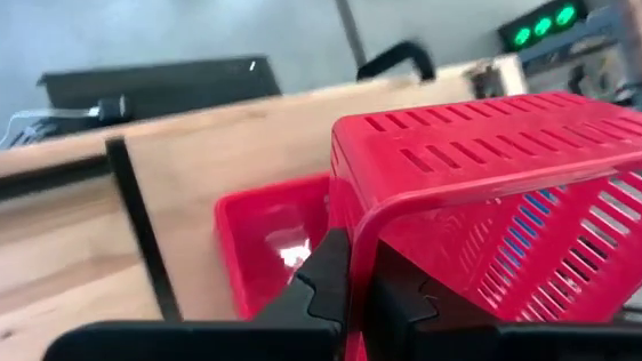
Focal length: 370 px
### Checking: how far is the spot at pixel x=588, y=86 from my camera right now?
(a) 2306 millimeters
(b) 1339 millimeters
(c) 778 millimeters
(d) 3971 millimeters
a

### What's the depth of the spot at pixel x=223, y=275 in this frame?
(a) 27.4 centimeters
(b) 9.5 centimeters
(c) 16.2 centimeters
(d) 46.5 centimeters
a

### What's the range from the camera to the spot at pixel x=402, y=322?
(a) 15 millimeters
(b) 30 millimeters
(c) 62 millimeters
c

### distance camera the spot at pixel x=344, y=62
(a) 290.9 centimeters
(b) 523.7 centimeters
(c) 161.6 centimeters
c

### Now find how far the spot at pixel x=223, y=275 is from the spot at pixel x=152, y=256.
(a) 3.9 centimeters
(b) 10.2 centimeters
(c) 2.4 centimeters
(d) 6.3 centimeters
d

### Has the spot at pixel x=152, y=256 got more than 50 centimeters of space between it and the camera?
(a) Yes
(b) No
b

